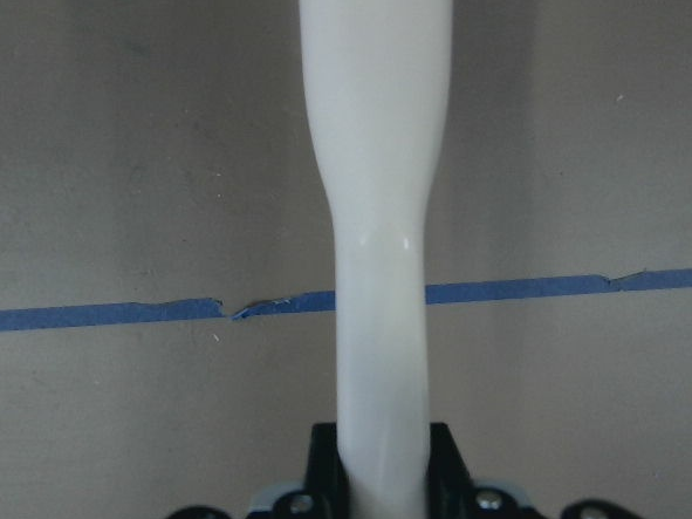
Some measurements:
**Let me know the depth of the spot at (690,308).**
281 millimetres or so.

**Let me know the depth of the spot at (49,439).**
261 millimetres or so.

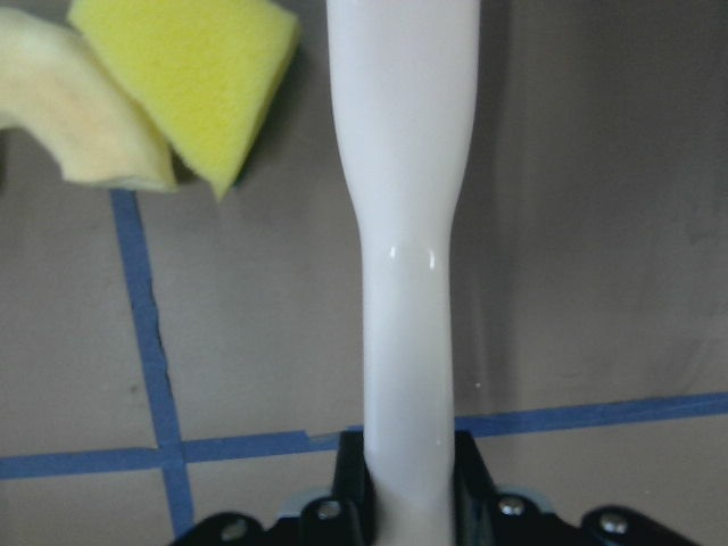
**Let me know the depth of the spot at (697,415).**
213 millimetres or so.

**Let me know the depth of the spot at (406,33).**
129 millimetres or so.

